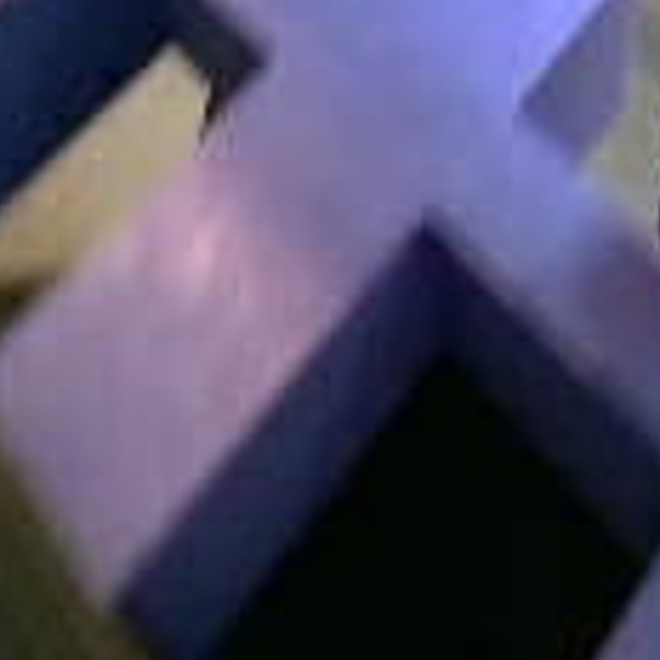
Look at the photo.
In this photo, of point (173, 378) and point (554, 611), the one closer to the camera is point (173, 378).
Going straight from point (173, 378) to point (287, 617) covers 0.045 metres.
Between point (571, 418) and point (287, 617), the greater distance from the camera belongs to point (287, 617).
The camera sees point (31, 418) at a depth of 0.113 metres.
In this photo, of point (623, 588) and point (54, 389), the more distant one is point (623, 588).
